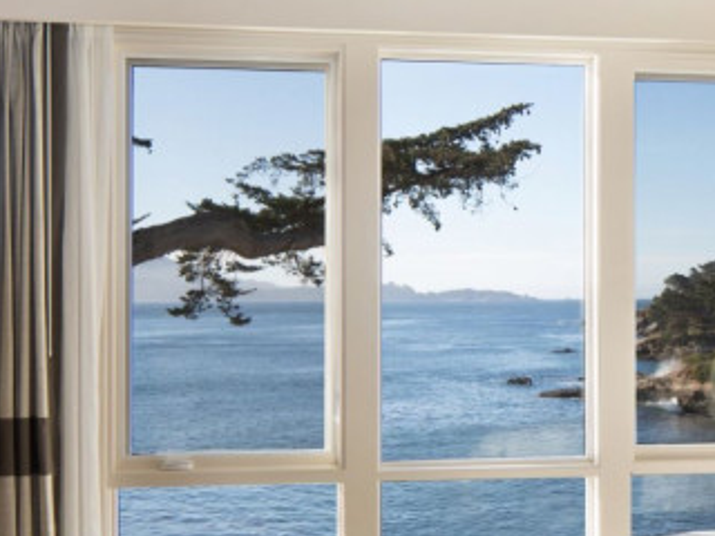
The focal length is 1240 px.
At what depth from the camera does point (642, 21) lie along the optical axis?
4.28 m

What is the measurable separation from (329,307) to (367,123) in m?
0.65

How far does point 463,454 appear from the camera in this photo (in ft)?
14.6

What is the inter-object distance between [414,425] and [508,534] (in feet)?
1.82

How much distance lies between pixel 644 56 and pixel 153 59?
5.69ft

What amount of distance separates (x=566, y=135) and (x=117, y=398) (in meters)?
1.85

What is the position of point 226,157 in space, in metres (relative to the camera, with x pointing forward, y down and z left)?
(4.45, -0.38, 0.45)

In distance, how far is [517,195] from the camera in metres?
4.53

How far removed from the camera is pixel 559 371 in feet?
14.8

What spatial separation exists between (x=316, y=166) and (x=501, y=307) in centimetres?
84

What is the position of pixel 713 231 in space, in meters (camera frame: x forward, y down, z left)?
(4.53, -0.14, -1.33)

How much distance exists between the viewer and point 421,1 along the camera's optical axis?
13.9 feet

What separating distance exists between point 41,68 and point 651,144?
2.12m

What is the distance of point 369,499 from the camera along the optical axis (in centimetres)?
433

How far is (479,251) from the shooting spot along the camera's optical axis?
450 cm

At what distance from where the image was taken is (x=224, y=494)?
4.40 metres

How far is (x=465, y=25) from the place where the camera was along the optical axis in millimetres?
4248

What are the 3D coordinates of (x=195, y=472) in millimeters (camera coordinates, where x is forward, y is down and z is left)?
(4328, 704, 549)
